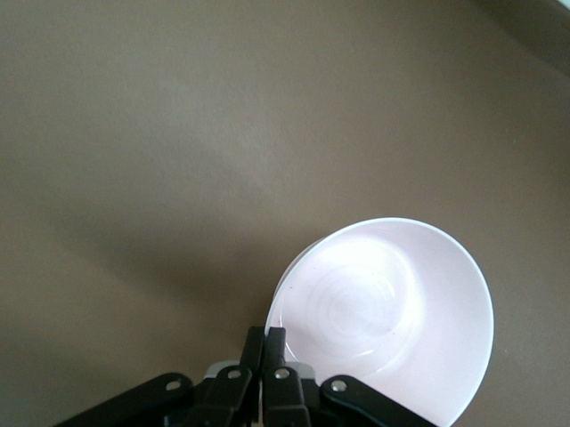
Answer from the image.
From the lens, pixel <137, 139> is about 262 millimetres away.
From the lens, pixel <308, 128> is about 284 millimetres away.
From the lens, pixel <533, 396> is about 341 millimetres away.
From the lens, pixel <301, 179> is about 286 millimetres away.
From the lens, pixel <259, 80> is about 274 millimetres away.
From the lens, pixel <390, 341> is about 206 millimetres away.
